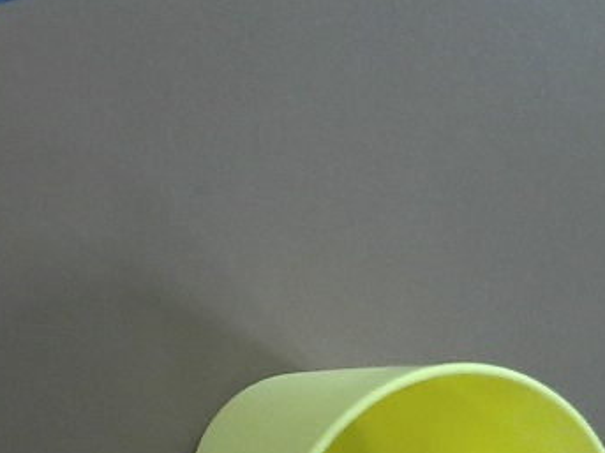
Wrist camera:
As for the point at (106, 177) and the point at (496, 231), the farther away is the point at (496, 231).
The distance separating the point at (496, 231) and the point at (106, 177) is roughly 0.118 m.
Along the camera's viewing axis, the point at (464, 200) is 0.248 m out.
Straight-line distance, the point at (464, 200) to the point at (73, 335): 0.121 m.
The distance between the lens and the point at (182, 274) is 0.212 m.
